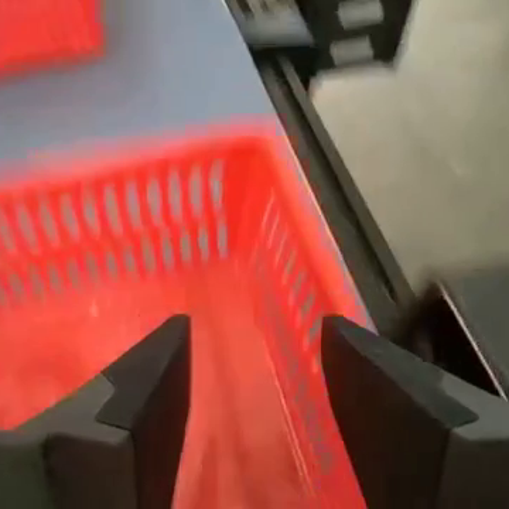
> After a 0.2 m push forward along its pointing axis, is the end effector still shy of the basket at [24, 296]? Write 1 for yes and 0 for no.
0
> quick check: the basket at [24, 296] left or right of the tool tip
left
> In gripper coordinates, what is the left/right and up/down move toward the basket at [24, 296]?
left 0.088 m, down 0.024 m
